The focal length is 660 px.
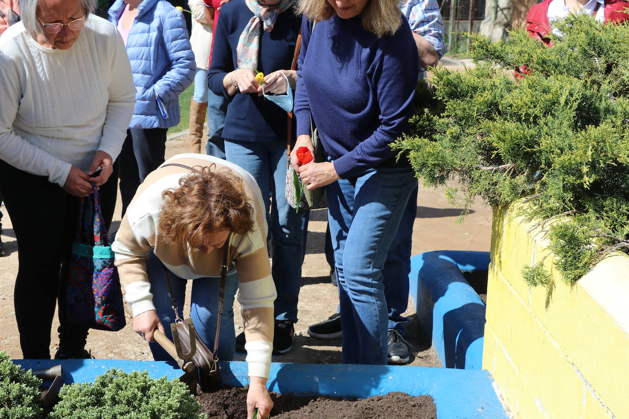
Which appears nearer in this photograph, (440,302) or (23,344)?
(23,344)

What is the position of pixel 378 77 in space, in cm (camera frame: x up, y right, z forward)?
(54, 26, 267)

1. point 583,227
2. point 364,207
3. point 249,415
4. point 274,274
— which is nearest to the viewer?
point 583,227

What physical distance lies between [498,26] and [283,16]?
13117 mm

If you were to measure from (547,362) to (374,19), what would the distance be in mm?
1445

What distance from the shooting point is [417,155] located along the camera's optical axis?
247 centimetres

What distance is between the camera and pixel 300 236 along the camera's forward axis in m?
3.47

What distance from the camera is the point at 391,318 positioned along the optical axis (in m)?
3.53

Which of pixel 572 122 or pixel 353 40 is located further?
pixel 353 40

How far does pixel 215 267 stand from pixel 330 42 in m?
1.07

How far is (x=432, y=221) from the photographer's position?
240 inches

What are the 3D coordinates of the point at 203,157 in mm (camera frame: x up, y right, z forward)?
(214, -455, 2694)

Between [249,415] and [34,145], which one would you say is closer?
[249,415]

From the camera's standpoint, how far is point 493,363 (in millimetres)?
2645

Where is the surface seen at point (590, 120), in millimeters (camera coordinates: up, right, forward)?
(319, 985, 2345)

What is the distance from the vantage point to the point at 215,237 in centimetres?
222

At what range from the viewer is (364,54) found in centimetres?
267

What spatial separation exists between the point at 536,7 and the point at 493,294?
2.45 m

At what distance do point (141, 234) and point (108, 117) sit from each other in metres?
0.91

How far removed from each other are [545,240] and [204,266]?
1.26 m

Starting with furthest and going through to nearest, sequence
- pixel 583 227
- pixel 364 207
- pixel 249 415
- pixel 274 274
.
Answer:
pixel 274 274, pixel 364 207, pixel 249 415, pixel 583 227

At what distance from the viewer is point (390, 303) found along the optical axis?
3503 mm

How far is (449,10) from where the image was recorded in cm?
1732
